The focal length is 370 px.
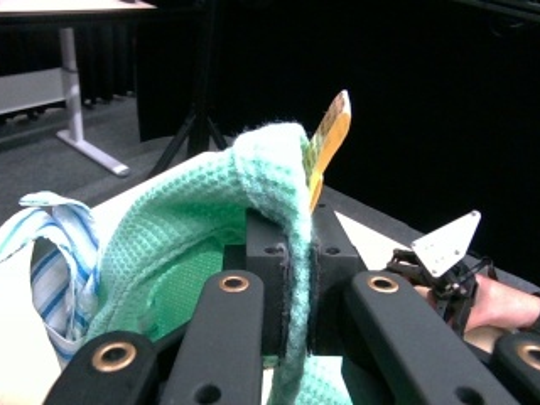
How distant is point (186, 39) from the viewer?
1.561 m

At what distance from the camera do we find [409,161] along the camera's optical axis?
1.280m

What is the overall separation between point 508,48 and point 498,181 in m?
0.381

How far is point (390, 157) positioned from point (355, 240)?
0.777 metres

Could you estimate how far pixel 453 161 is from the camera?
1198 millimetres

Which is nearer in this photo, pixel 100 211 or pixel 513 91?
pixel 100 211

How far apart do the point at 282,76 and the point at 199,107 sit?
17.84 inches

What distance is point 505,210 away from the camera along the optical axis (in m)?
1.163

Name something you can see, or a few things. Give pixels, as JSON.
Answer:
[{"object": "blue-and-white striped cloth", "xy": [59, 253]}, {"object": "yellowish tag", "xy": [329, 140]}]

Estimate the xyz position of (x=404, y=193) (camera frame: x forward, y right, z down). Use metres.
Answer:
(1.336, 0.480, -0.033)

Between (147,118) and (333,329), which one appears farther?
(147,118)

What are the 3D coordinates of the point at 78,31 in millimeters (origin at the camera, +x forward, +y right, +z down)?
(1938, -1044, -934)

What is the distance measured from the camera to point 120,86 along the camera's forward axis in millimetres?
2384

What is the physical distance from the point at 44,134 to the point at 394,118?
174.2 cm

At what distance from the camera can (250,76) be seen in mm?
1519

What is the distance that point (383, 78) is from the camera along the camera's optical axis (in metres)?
1.217

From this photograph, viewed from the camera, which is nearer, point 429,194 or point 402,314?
point 402,314

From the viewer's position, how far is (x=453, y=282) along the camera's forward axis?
420mm
